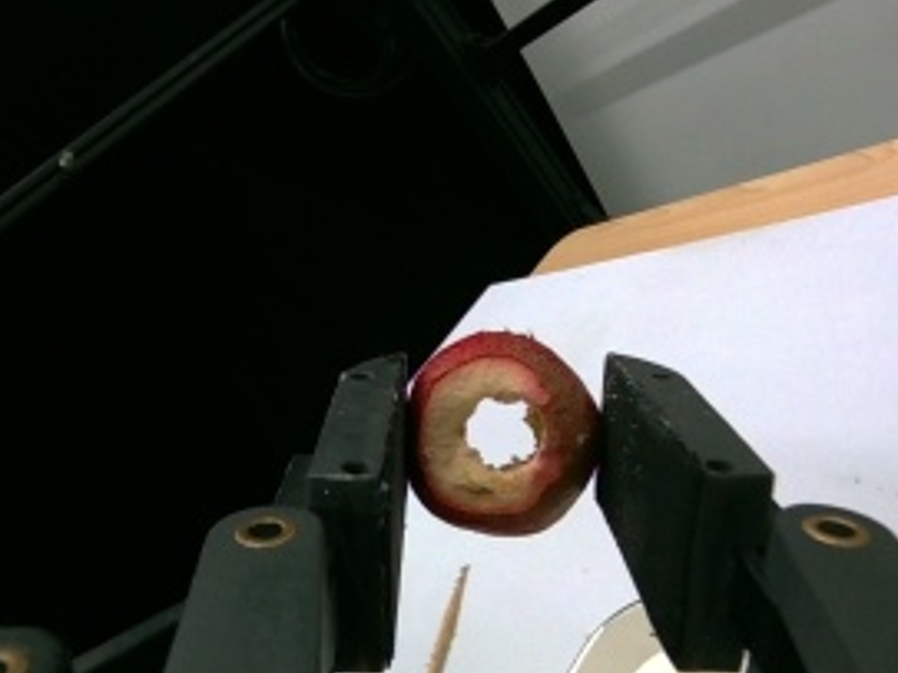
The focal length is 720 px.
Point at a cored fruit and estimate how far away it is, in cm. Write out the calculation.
Pixel: (505, 498)
Edges: (412, 434), (598, 434)
Apparent size = 598 - 412 = 186 px
Actual size ≈ 2.3 cm
Distance = focal length · actual size / apparent size = 720 · 2.3 / 186 = 8.9 cm
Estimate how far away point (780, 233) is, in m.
0.393
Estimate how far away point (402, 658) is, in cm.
33.2
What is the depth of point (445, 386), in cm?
8.6
